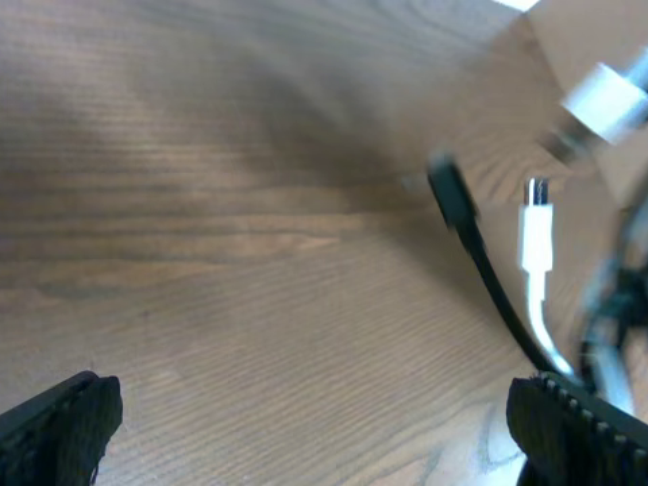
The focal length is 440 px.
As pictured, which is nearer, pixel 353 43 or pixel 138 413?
pixel 138 413

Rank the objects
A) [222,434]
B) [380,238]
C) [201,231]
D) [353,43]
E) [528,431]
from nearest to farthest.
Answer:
[528,431] → [222,434] → [201,231] → [380,238] → [353,43]

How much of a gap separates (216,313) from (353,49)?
0.320m

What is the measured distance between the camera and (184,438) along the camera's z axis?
0.791 feet

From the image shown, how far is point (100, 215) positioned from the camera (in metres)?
0.253

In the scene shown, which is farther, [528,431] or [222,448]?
[222,448]

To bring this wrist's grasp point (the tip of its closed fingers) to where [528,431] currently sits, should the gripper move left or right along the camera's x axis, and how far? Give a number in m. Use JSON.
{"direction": "right", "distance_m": 0.043}

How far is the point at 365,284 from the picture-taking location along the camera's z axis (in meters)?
0.357

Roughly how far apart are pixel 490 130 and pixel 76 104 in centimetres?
48.6

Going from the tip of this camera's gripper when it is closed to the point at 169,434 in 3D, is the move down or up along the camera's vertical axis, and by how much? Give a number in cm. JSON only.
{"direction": "down", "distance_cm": 7.0}

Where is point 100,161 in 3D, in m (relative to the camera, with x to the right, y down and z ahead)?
(-0.136, -0.050, 0.263)

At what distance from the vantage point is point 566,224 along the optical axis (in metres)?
0.614

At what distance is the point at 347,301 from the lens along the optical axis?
341 mm

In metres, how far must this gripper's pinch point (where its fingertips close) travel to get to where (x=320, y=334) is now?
0.223

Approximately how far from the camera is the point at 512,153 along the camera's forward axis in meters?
0.590

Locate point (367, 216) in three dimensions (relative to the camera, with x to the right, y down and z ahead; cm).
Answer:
(3.8, -2.3, 38.5)

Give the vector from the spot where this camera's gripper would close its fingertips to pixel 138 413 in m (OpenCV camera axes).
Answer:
(-0.097, 0.057, 0.136)

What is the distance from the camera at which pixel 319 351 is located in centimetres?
31.1

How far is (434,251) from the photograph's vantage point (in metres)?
0.422

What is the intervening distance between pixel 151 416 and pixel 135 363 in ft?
0.097

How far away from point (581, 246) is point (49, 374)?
64.7 centimetres

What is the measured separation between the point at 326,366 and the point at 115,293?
148 mm

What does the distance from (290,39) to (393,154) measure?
14.5 cm

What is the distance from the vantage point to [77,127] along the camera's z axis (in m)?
0.262

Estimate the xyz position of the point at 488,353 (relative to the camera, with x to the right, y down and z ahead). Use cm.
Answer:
(15.6, 10.5, 42.0)

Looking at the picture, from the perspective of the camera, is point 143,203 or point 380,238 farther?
point 380,238

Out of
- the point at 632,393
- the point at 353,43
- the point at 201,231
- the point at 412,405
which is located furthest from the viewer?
the point at 632,393
